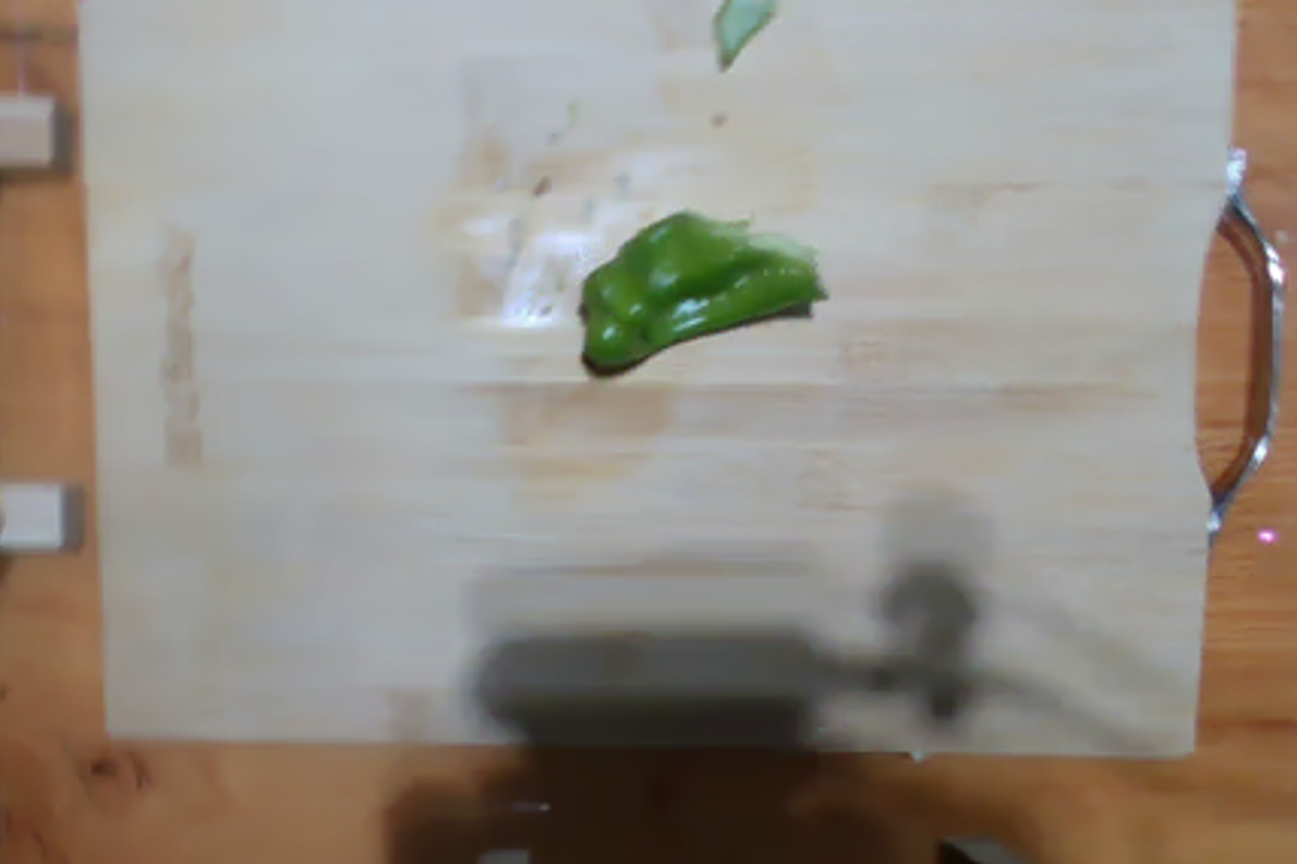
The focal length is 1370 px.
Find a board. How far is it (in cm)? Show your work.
Position in the image: (831, 541)
Edge pixels: (98, 377), (1192, 377)
Size in the image = 1192 - 98 = 1094 px
Real size ≈ 32.3 cm
Depth = focal length × real size / size in the image = 1370 × 32.3 / 1094 = 40.4 cm
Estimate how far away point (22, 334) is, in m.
0.424
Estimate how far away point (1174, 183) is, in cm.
39.7
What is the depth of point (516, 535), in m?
0.412
